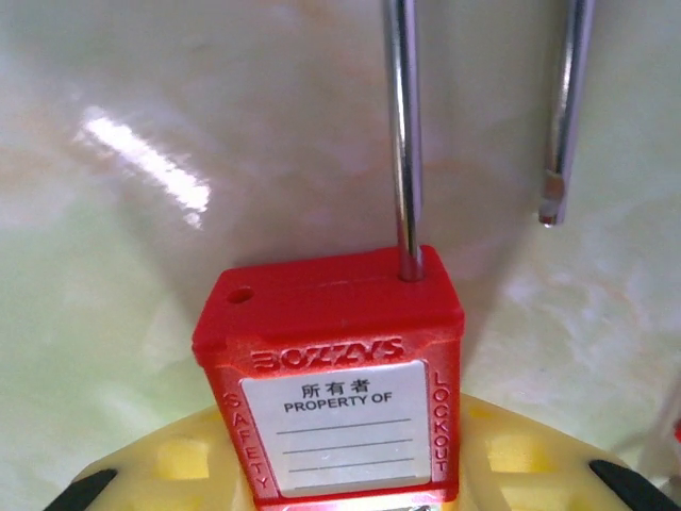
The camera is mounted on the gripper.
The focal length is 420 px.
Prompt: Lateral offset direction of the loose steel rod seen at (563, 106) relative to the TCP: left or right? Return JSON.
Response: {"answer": "right"}

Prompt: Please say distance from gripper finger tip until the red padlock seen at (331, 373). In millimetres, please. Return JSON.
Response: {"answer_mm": 36}

